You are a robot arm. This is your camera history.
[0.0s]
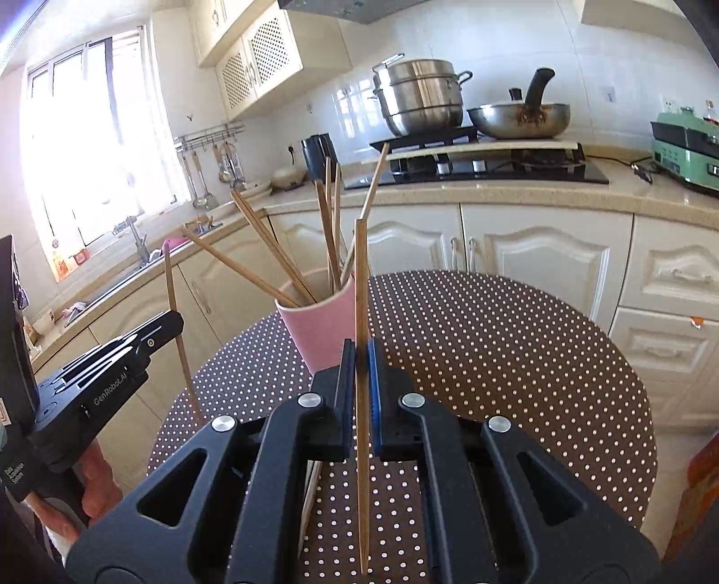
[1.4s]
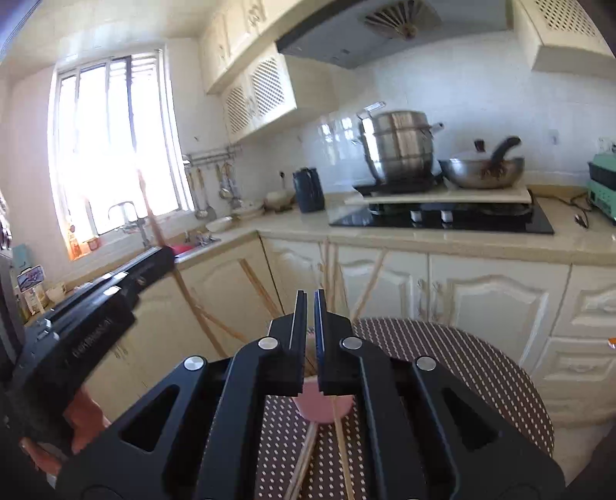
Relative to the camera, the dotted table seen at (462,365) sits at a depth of 27.3 cm.
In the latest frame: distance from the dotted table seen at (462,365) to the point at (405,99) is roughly 112.4 cm
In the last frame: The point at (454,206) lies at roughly 61.2 cm from the camera.
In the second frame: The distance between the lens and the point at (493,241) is 43.7 cm.
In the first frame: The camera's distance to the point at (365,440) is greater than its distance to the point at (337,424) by 3.4 cm.
